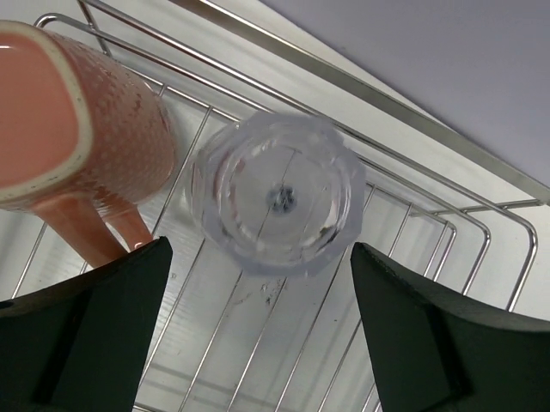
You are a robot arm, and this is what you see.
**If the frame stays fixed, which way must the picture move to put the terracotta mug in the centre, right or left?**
Right.

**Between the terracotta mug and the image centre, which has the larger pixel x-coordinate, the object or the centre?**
The centre.

